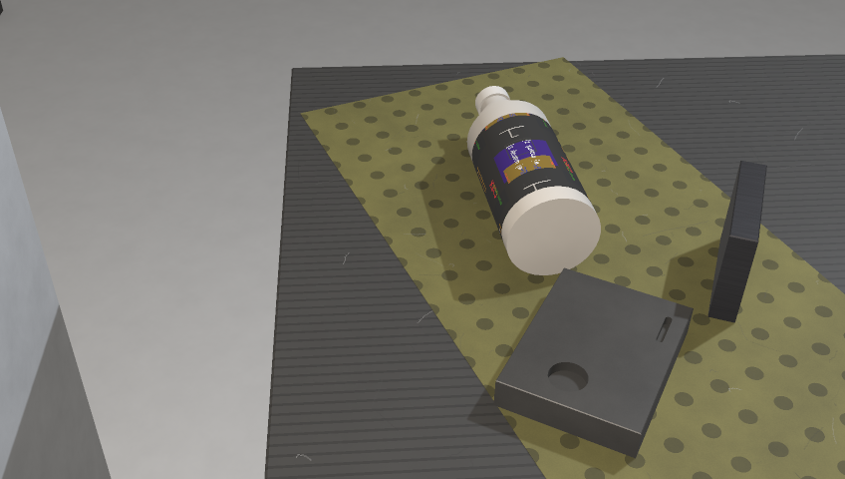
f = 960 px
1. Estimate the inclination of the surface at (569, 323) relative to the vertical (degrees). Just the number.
90
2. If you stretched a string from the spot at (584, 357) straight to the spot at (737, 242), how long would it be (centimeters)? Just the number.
13
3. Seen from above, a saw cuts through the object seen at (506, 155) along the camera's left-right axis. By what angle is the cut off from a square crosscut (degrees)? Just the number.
10
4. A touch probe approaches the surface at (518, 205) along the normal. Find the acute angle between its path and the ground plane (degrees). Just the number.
44
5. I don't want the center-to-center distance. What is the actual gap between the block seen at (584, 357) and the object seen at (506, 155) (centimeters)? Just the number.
2
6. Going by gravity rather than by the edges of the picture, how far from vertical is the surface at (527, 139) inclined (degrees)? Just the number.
87
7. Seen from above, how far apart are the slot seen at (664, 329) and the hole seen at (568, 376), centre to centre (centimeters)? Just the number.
8
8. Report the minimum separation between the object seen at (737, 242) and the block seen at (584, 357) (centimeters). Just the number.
2
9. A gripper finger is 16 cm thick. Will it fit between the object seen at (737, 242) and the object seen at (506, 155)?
No.
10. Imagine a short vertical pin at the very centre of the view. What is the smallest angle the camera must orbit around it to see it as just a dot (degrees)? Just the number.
52
